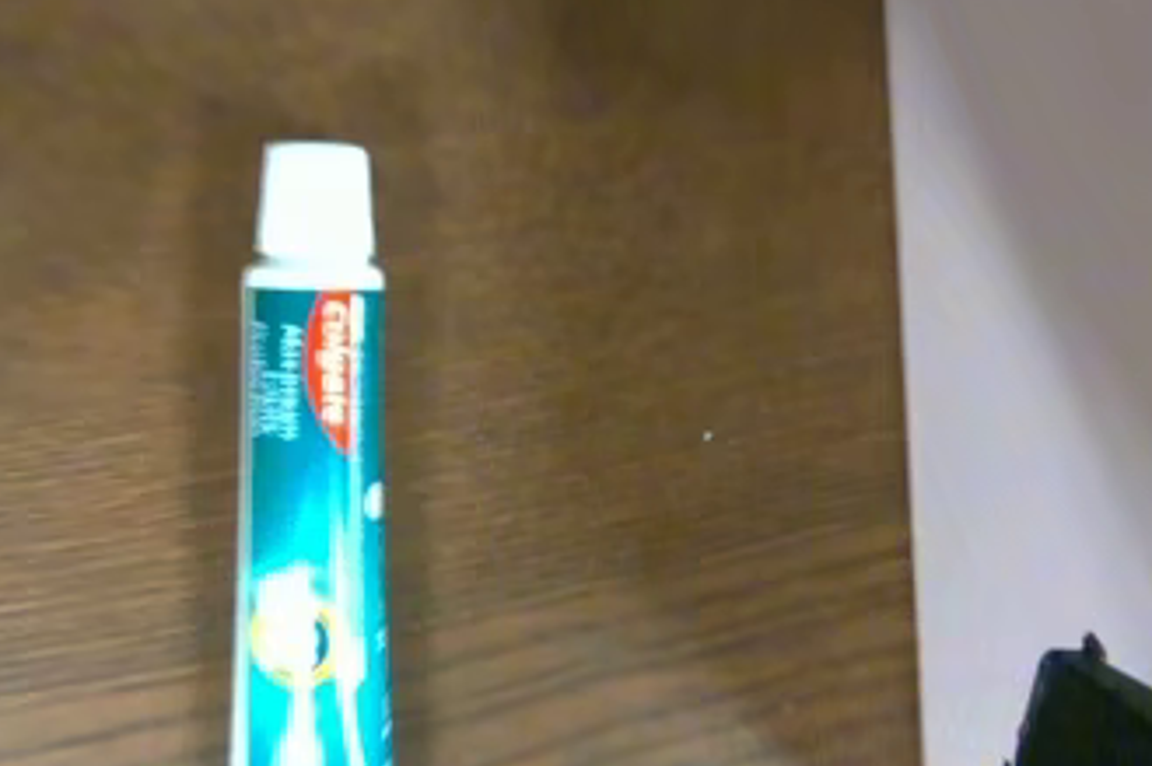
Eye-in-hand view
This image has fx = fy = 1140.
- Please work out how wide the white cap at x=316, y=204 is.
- 17 mm
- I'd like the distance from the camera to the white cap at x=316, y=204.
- 178 mm
